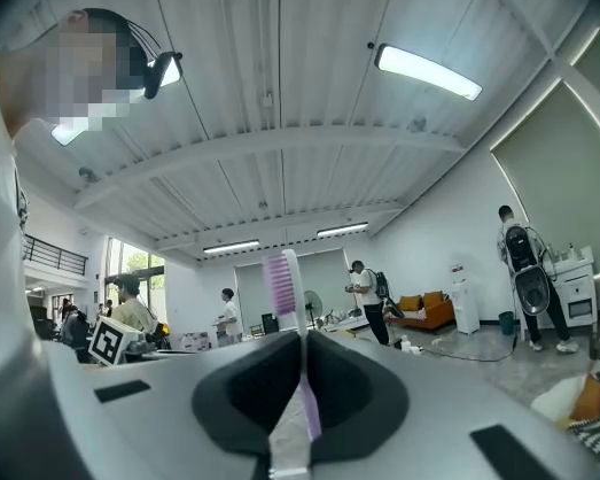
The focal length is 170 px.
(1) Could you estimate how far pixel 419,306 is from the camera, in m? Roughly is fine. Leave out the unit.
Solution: 2.9
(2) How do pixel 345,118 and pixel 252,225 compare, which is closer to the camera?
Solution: pixel 345,118
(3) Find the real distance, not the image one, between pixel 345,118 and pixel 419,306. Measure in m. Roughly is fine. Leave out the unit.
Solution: 3.5
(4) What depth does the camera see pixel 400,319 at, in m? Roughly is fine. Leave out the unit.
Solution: 3.1
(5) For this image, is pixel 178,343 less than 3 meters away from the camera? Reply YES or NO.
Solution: NO
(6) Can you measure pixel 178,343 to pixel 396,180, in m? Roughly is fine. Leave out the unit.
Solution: 6.3
